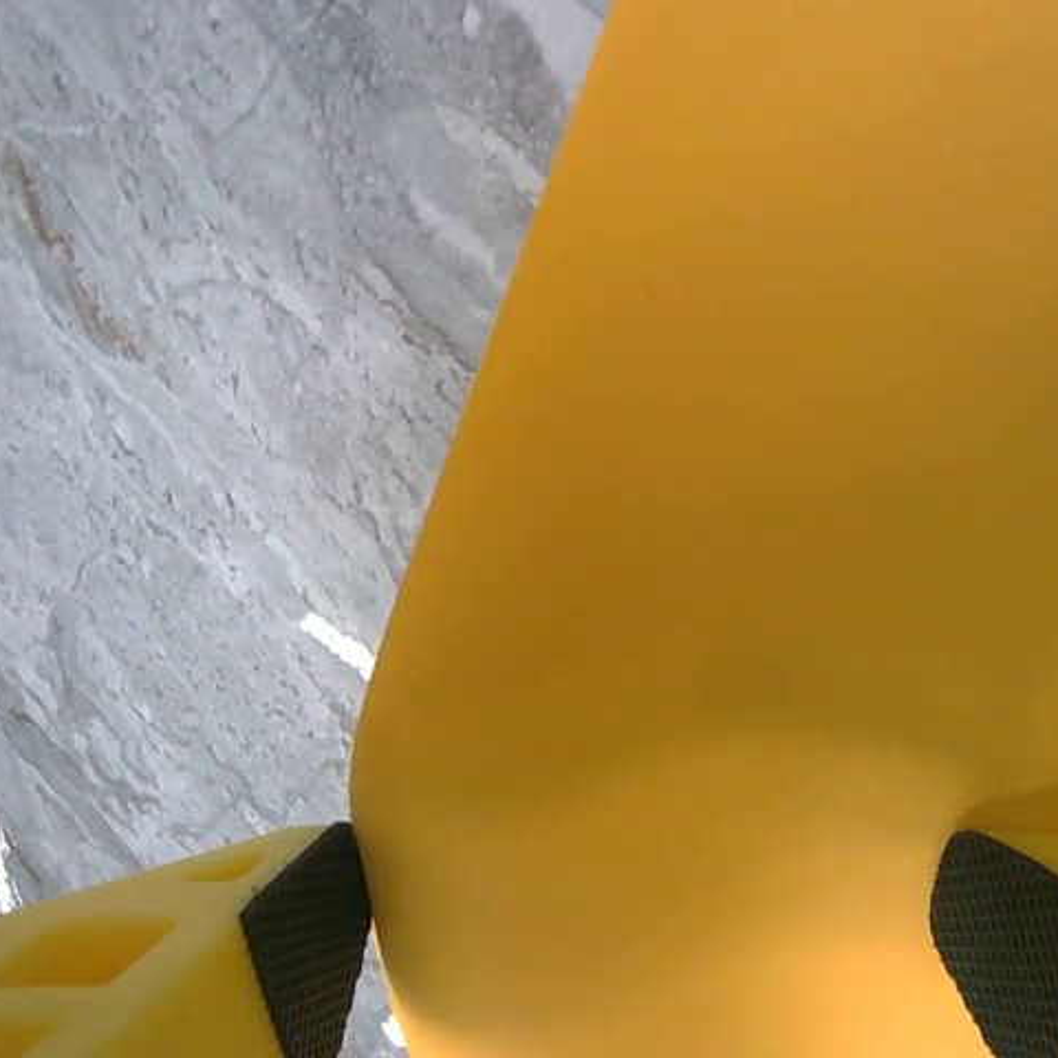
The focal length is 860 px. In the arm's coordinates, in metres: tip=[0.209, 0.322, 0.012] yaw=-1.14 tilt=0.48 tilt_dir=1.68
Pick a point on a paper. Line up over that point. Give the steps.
Paper: at (898, 439)
Spot straight below the gripper: (678, 843)
Gap right in the picture ≈ 0.020 m
Gap up in the picture ≈ 0.046 m
Picture right, in the arm's axes = (cos(yaw), sin(yaw)) = (cos(-1.14), sin(-1.14)) = (0.418, -0.909)
Picture up, in the arm's axes = (-sin(yaw), cos(yaw)) = (0.909, 0.418)
Move = gap right × picture right + gap up × picture up = 0.020 × (0.418, -0.909) + 0.046 × (0.909, 0.418) = (0.050, 0.001) m
New position = tip + move = (0.209, 0.322) + (0.050, 0.001) = (0.259, 0.323) m
Length of the move = √(0.050² + 0.001²) = 0.050 m
Lined up already (within 0.02 m)? 0.050 ≥ 0.02, so no
